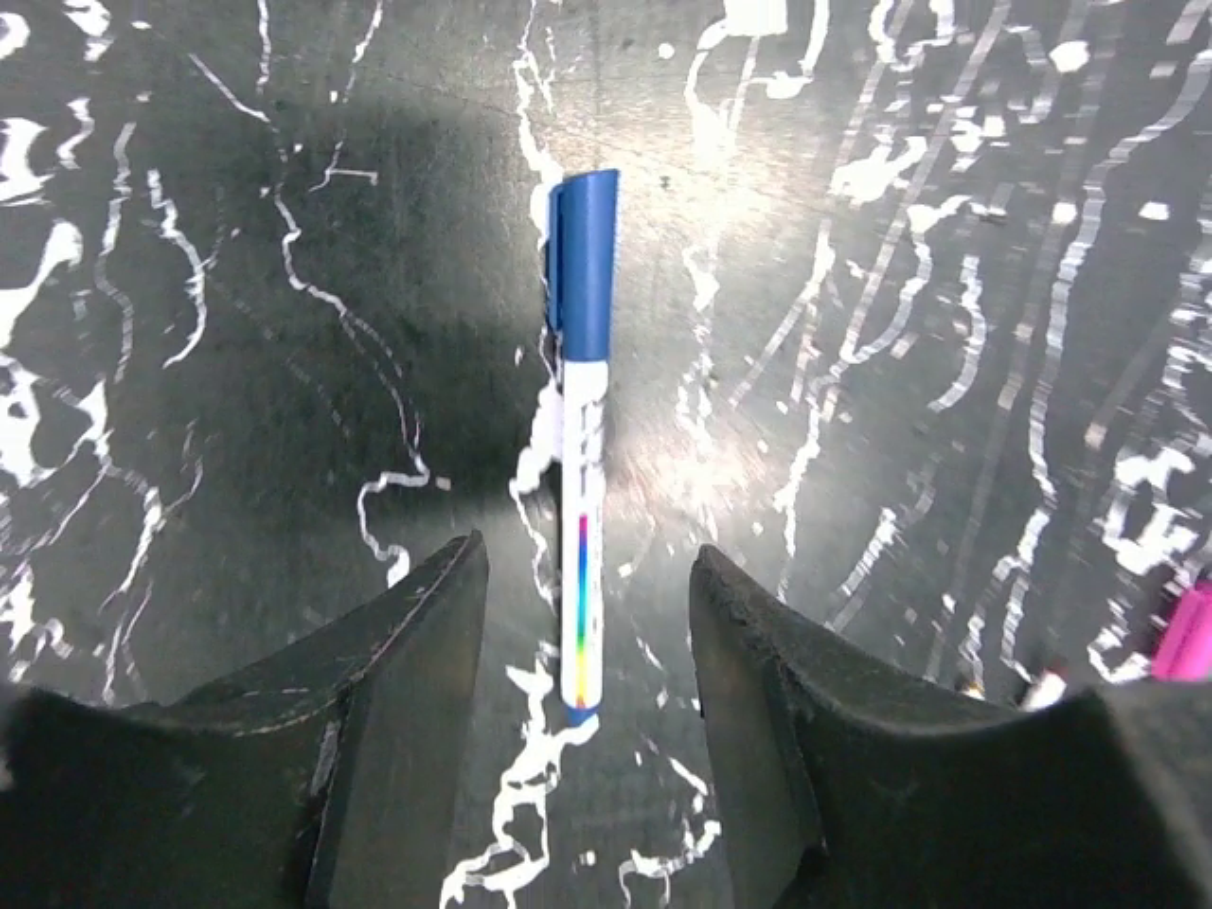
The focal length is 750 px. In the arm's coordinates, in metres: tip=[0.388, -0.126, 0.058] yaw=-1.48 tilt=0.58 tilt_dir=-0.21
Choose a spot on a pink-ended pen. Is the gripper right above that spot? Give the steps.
Pink-ended pen: pixel (1184, 654)
Spot straight below the gripper: (560, 494)
Offset right in the image ≈ 0.201 m
Offset up in the image ≈ -0.067 m
Image right, in the arm's axes = (cos(yaw), sin(yaw)) = (cos(-1.48), sin(-1.48)) = (0.091, -0.996)
Image up, in the arm's axes = (-sin(yaw), cos(yaw)) = (0.996, 0.091)
Move = offset right * image right + offset up * image up = 0.201 * (0.091, -0.996) + (-0.067) * (0.996, 0.091) = (-0.048, -0.206) m
Goal = tip + move = (0.388, -0.126) + (-0.048, -0.206) = (0.340, -0.332) m
Distance to move = sqrt((-0.048)^2 + (-0.206)^2) = 0.212 m
Lined up (within 0.02 m)? 0.212 >= 0.02, so no
